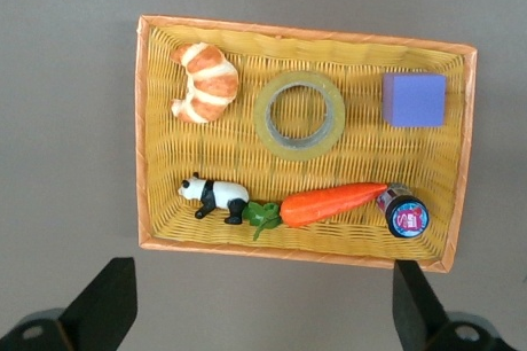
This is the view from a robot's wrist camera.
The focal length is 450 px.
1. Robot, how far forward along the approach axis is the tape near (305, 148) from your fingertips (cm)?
38.3 centimetres.
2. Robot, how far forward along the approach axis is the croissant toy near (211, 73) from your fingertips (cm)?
37.6 centimetres.
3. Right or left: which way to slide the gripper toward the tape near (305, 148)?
Right.
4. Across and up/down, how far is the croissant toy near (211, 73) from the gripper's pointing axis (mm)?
Left: 87 millimetres, up: 83 millimetres.
